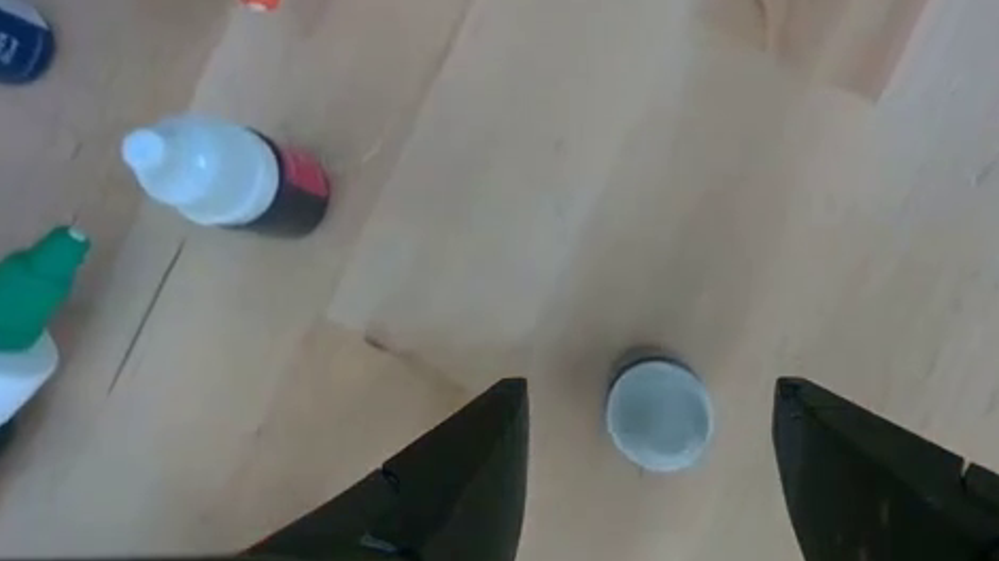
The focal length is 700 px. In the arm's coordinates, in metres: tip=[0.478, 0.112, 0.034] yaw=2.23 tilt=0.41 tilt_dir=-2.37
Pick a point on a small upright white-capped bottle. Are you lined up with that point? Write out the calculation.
Small upright white-capped bottle: pixel (659, 411)
Where the gripper would land: (664, 410)
Gap right in the image ≈ -0.001 m
Gap up in the image ≈ 0.000 m
Image right, in the arm's axes = (cos(yaw), sin(yaw)) = (cos(2.23), sin(2.23)) = (-0.612, 0.790)
Image up, in the arm's axes = (-sin(yaw), cos(yaw)) = (-0.790, -0.612)
Move = gap right × image right + gap up × image up = -0.001 × (-0.612, 0.790) + 0.000 × (-0.790, -0.612) = (0.001, -0.001) m
New position = tip + move = (0.478, 0.112) + (0.001, -0.001) = (0.479, 0.111) m
Distance to move = √(0.001² + (-0.001)²) = 0.001 m
Lined up (within 0.02 m)? 0.001 < 0.02, so yes
